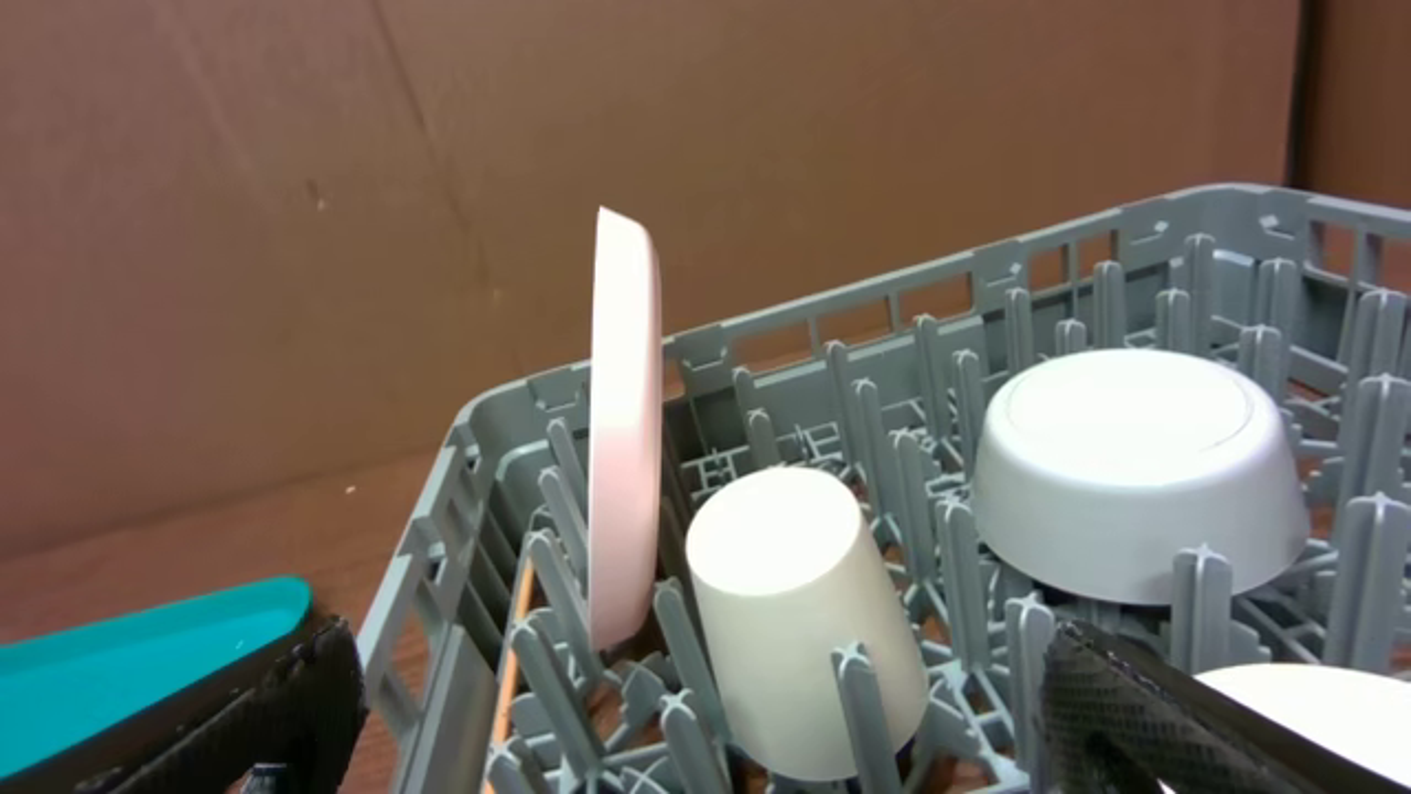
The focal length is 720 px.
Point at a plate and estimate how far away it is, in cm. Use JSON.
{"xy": [627, 420], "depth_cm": 22.7}
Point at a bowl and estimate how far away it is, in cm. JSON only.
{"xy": [1136, 475], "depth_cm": 23.6}
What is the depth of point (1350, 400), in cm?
34.0
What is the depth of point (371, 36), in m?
0.51
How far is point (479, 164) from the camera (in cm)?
54.7
